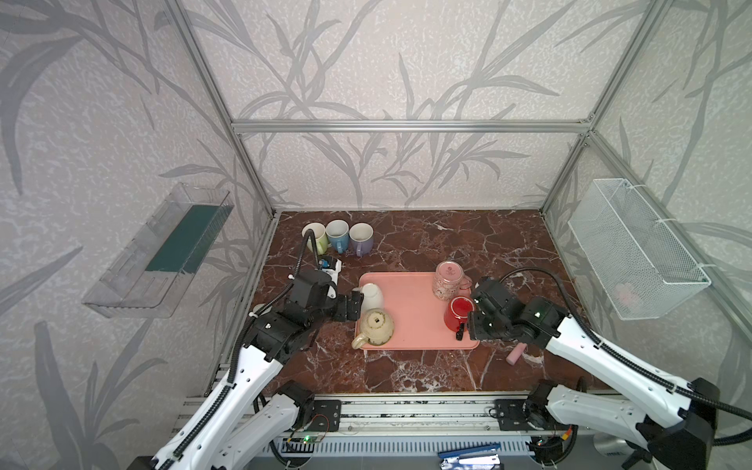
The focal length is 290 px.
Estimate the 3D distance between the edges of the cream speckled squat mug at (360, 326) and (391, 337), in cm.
9.4
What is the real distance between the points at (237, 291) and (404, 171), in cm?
76.2
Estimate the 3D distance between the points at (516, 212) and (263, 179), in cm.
105.7
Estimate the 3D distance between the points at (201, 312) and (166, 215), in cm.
30.4
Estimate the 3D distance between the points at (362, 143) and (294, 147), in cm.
24.7
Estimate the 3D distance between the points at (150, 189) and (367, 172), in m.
0.670
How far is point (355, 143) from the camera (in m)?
1.042
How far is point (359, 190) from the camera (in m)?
1.210
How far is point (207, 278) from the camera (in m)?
0.885
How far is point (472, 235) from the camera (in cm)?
116.0
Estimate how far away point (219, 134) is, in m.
0.933
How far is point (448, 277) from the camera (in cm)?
89.3
